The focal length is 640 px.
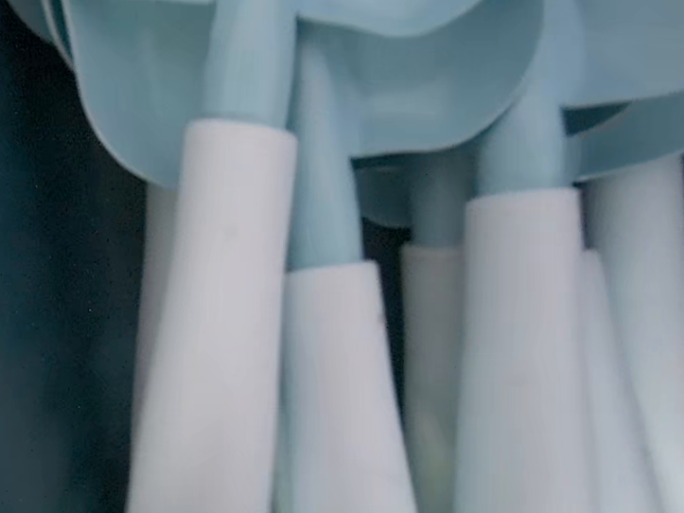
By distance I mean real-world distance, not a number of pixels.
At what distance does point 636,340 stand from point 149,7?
4.29 inches

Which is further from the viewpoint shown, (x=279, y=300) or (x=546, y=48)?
(x=546, y=48)

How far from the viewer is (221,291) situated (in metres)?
0.095

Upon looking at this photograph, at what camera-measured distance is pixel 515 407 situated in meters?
0.113

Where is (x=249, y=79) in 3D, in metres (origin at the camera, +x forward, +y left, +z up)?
(0.103, 0.015, 0.025)

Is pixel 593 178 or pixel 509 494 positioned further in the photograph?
pixel 593 178

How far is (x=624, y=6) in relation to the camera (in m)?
0.129

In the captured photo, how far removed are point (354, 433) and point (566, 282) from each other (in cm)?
4.2

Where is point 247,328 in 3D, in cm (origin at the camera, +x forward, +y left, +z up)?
(9.5, 1.4, -1.0)

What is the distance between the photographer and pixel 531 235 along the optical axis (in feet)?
0.390

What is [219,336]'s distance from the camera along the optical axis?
0.306ft

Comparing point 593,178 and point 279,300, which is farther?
point 593,178

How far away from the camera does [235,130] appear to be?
0.100m

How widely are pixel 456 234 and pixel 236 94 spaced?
51mm

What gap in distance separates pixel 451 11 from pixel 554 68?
0.073ft

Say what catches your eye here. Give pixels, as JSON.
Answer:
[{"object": "aqua shovel", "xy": [200, 465]}]

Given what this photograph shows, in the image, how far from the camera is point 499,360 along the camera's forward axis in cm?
11.6

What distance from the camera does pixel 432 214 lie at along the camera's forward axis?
0.134 metres
